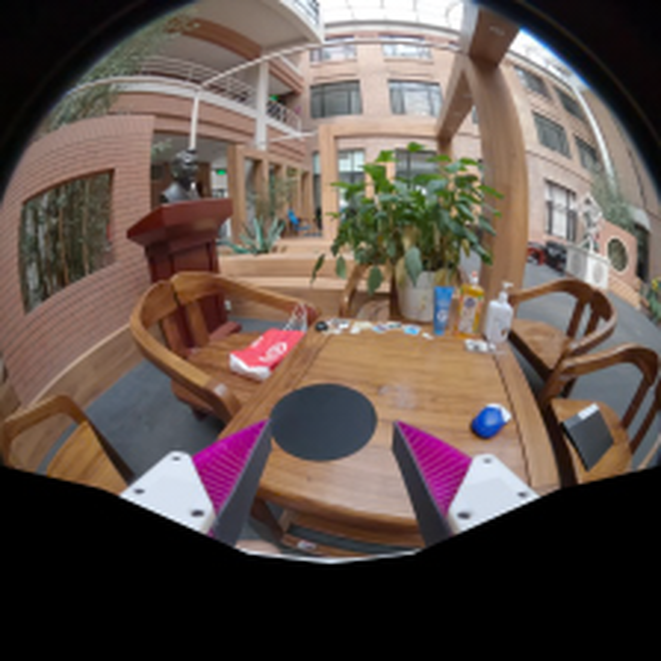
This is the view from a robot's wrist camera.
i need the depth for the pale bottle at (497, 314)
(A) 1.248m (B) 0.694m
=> (B)
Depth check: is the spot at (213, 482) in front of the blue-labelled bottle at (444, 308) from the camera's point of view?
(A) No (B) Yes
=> (B)
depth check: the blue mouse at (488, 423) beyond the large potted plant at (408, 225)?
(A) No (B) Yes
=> (A)
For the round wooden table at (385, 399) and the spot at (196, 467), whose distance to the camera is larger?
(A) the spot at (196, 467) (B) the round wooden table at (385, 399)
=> (B)
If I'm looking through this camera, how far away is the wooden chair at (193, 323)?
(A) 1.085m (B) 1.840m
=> (A)
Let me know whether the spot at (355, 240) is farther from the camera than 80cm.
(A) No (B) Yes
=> (B)
